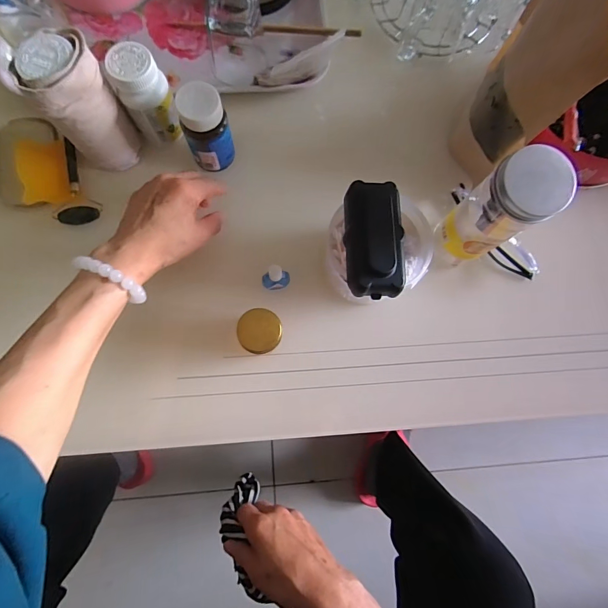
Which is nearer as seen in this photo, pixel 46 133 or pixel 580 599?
pixel 46 133

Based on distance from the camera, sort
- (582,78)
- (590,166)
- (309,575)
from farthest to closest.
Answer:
1. (590,166)
2. (309,575)
3. (582,78)

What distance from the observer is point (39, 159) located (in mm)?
397

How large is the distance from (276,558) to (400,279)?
273 mm

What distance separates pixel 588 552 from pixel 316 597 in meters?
0.826

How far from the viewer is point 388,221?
1.031ft

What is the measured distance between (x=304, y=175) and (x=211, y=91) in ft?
0.748

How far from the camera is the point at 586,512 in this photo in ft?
2.569

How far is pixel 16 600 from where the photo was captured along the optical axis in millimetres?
178

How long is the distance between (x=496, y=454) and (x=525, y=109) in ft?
2.563

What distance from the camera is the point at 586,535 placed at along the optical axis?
77.6cm

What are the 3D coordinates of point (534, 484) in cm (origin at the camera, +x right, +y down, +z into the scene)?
(53.4, 41.7, 81.9)

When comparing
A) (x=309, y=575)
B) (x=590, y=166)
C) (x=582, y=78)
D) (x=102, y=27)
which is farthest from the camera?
(x=102, y=27)

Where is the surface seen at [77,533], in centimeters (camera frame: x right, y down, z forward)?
(-32.1, 32.5, 50.2)

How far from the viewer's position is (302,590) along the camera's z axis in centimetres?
30.0

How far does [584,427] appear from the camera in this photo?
796 mm

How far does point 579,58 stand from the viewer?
264mm

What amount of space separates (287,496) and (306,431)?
137mm

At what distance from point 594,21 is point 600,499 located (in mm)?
927

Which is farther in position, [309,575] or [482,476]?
[482,476]

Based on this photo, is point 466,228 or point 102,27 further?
point 102,27

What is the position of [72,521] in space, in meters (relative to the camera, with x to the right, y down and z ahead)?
(-0.323, 0.304, 0.495)

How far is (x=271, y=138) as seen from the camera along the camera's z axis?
20.06 inches
